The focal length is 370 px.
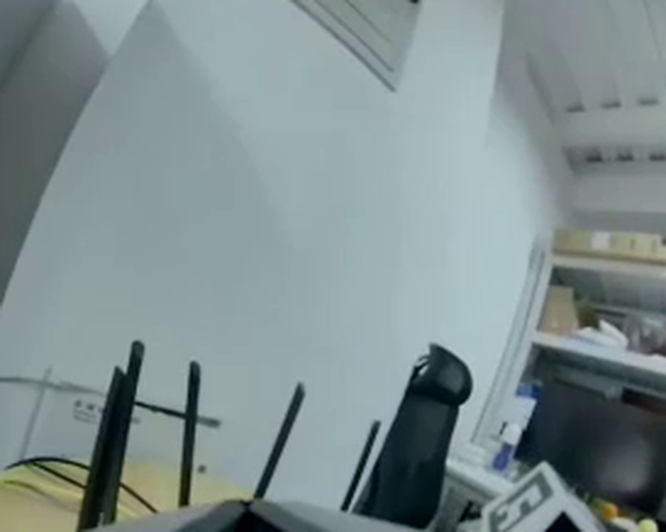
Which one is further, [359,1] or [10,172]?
[359,1]

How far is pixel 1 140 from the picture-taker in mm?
460

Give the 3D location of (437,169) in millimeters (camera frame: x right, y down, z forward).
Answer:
(258, -234, 924)

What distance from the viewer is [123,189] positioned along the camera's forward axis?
1.505 ft

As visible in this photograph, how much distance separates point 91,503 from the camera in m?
0.14

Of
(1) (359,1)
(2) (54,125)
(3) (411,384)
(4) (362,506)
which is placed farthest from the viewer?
(3) (411,384)

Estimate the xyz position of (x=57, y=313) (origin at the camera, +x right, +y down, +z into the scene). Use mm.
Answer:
(-369, 57, 402)

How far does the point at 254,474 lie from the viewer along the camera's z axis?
2.086 ft

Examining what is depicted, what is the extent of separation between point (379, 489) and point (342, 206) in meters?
0.75

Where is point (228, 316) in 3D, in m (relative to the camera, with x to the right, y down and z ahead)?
(-0.168, 0.080, 0.578)

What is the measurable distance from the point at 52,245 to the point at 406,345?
0.77 m

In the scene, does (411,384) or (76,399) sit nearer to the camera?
(76,399)

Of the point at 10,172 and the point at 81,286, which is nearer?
the point at 81,286

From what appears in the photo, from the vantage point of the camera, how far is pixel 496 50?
1.15 metres

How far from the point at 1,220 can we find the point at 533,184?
2200 mm

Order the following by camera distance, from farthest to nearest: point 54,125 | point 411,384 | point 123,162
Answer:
point 411,384
point 54,125
point 123,162

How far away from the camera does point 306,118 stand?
0.66 metres

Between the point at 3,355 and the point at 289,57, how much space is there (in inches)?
26.38

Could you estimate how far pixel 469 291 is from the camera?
4.982ft

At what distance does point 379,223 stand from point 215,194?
0.37 metres

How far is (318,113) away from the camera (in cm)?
67.6

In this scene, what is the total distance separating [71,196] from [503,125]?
5.854 feet

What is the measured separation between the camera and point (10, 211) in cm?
47.6
